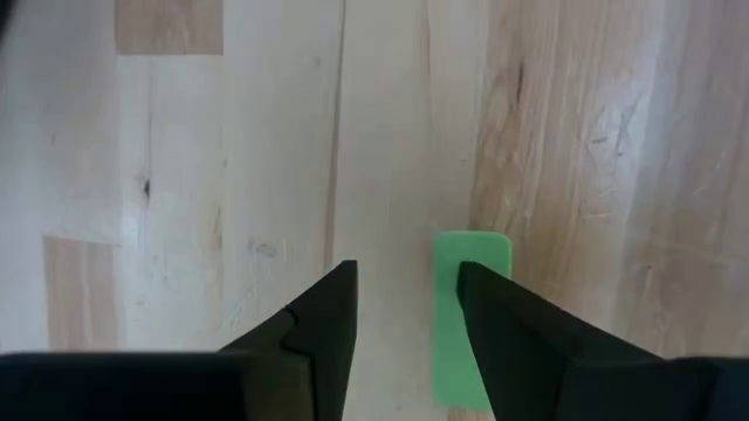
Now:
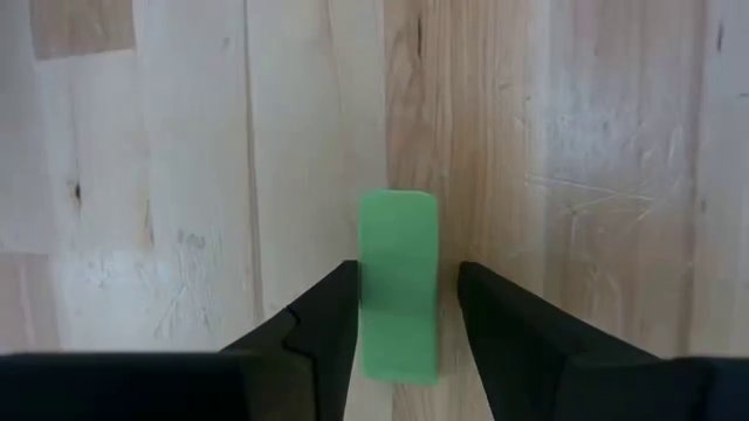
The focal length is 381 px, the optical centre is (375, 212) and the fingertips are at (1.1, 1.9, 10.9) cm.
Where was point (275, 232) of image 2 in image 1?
[350, 252]
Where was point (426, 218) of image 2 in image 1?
[500, 257]
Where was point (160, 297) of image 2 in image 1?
[224, 298]
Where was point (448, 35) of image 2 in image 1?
[550, 82]
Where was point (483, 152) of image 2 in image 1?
[567, 200]
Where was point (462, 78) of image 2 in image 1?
[557, 127]
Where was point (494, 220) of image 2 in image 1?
[569, 266]
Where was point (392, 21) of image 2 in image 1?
[494, 63]
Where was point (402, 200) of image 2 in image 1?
[476, 240]
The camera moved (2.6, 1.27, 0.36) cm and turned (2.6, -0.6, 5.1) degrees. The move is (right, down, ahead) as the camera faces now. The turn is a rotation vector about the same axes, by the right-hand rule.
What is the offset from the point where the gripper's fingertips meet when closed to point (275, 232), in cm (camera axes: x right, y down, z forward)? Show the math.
Same point in image 1: (350, 252)
Lens distortion: small
Without the rotation = (350, 252) rotated by (-2.6, 0.6, -5.1) degrees = (358, 271)
Shift in x = 358 - 275 = 83 px
Pixels from centre = 358 - 375 = -17 px
Depth = (focal length · move right - pixels from centre · move ahead) / shift = (381 · 2.6 - (-17) · 0.36) / 83 = (990.6 - (-6.12)) / 83 = 996.72 / 83 = 12.0 cm
Right of the camera = (x - centre x) · depth / focal length = (275 - 375) · 12.0 / 381 = -3.1 cm
Down from the camera = (y - centre y) · depth / focal length = (232 - 212) · 12.0 / 381 = 0.6 cm
From the fingertips = (right, down, depth) - fingertips = (-3.1, 0.6, 12.0) - (1.1, 1.9, 10.9) = (-4.2, -1.3, 1.1) cm
Between the fingers? maybe
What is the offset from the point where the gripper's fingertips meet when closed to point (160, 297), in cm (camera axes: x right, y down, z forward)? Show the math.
Same point in image 1: (224, 298)
Lens distortion: small
Without the rotation = (224, 298) rotated by (-2.6, 0.6, -5.1) degrees = (236, 329)
Shift in x = 236 - 160 = 76 px
Pixels from centre = 236 - 375 = -139 px
Depth = (focal length · move right - pixels from centre · move ahead) / shift = (381 · 2.6 - (-139) · 0.36) / 76 = (990.6 - (-50.04)) / 76 = 1040.64 / 76 = 13.7 cm
Right of the camera = (x - centre x) · depth / focal length = (160 - 375) · 13.7 / 381 = -7.7 cm
Down from the camera = (y - centre y) · depth / focal length = (297 - 212) · 13.7 / 381 = 3.1 cm
From the fingertips = (right, down, depth) - fingertips = (-7.7, 3.1, 13.7) - (1.1, 1.9, 10.9) = (-8.8, 1.2, 2.8) cm
Between the fingers? no
